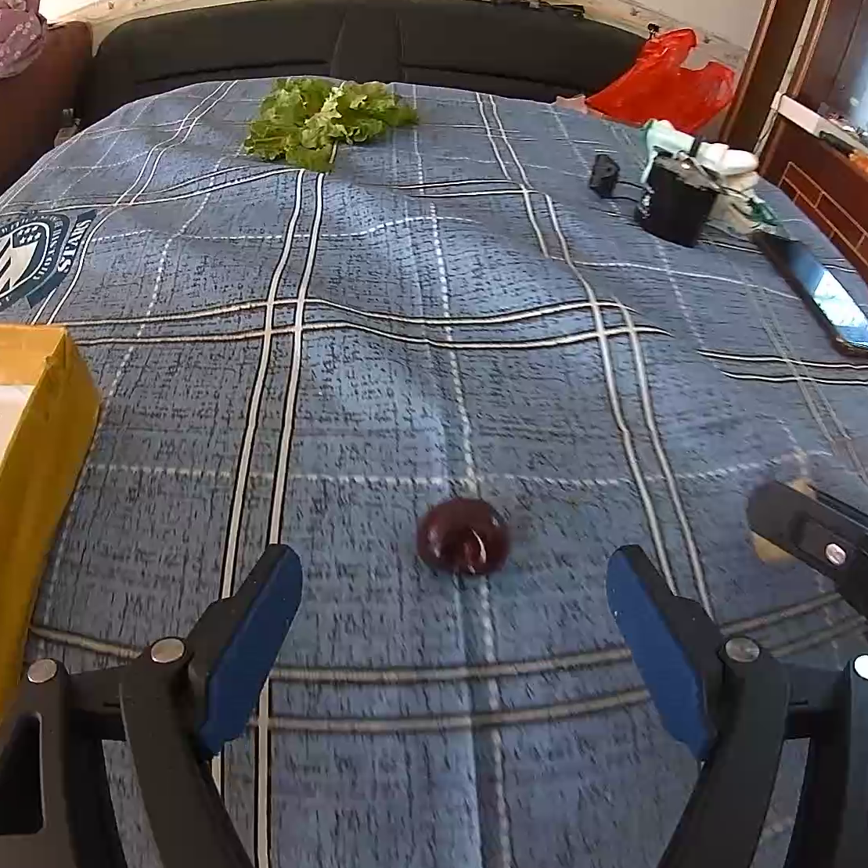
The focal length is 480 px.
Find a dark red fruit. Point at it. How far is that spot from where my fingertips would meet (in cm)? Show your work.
Where the fingertips would meet: at (454, 546), depth: about 13.1 cm
Dark red fruit: at (463, 535), depth: about 13.8 cm
Forward = object depth - fingertip depth = 13.8 - 13.1 = 0.7 cm
Right of the fingertips: about 0.3 cm
Down from the fingertips: about -0.1 cm
Distance = sqrt(forward^2 + right^2 + down^2) = sqrt(0.7^2 + 0.3^2 + (-0.1)^2) = 0.8 cm
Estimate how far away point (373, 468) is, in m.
0.169
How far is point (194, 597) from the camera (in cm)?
12.9
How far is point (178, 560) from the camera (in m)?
0.136
